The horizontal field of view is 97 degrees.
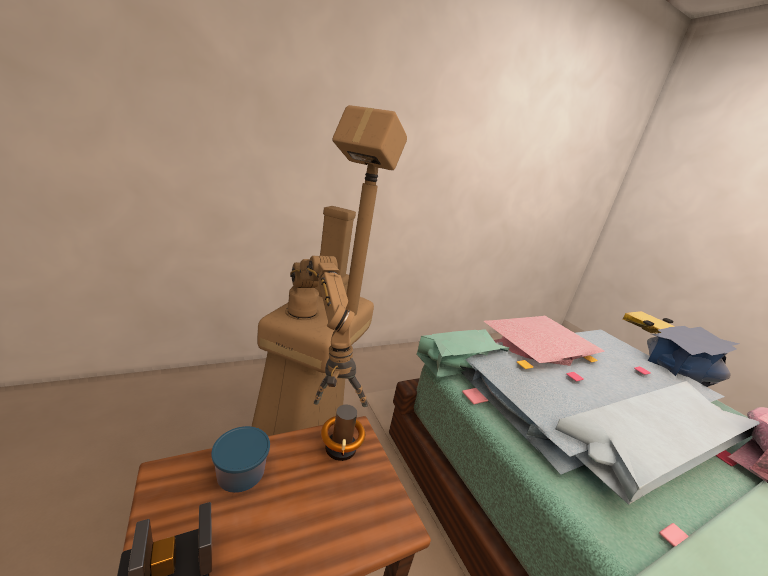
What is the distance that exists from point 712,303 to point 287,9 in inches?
148.23

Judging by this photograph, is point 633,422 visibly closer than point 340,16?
Yes

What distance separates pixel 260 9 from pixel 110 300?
1.755m

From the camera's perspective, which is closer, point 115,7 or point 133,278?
point 115,7

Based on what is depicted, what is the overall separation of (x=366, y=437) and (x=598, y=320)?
3.574 metres

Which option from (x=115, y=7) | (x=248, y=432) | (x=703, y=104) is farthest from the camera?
(x=703, y=104)

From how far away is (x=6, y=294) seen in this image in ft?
5.629

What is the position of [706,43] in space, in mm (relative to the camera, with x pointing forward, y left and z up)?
(2827, -2705, 2051)

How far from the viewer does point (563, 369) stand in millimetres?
1743

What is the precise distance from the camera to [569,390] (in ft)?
5.166

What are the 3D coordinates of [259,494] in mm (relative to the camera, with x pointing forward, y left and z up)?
(790, 292, -484)

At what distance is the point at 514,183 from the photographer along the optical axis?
111.49 inches

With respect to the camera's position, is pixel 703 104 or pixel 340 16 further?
pixel 703 104

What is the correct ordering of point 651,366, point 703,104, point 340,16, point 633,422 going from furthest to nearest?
point 703,104 → point 651,366 → point 340,16 → point 633,422

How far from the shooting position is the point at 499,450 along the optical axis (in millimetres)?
1342

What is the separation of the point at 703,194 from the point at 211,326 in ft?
13.282

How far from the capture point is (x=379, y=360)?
2736mm

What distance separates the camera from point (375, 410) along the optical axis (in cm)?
219.3

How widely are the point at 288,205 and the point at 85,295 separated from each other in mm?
1217

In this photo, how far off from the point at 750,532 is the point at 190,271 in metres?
2.725

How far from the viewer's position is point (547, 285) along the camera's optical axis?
360.9cm

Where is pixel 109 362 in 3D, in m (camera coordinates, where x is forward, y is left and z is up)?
(2.059, 1.677, -0.455)

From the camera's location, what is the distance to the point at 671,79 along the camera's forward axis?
119.88 inches
